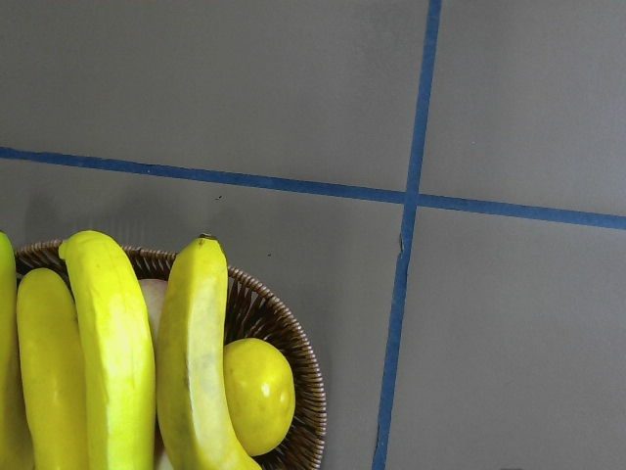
(1) How long is the round yellow fruit at its longest point?
Solution: 0.077 m
(2) Give me the depth of the round yellow fruit.
Solution: 0.294 m
